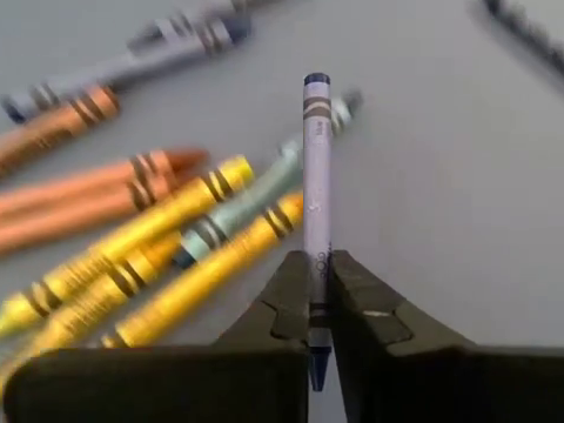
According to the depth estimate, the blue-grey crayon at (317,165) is 11 centimeters from the camera.
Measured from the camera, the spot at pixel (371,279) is 9 centimeters away.
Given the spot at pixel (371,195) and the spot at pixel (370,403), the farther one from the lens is the spot at pixel (371,195).
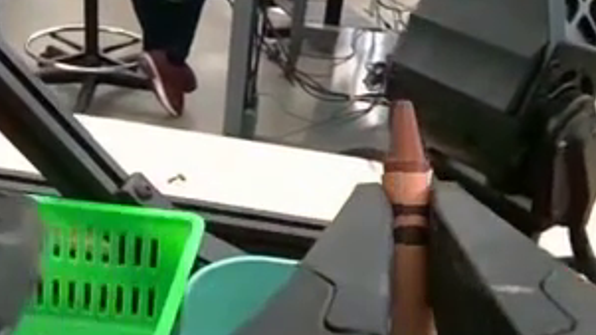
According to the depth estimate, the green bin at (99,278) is 29 centimeters from the camera.
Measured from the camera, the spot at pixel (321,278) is 7 centimeters away.
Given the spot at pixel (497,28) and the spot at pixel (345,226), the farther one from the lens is the spot at pixel (497,28).
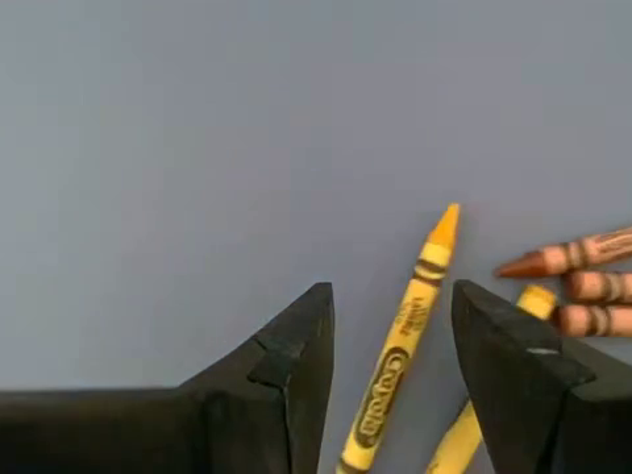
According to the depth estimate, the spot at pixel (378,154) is 14 centimeters from the camera.
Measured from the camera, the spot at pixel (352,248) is 13 centimeters away.
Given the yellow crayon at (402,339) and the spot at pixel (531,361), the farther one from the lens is the yellow crayon at (402,339).
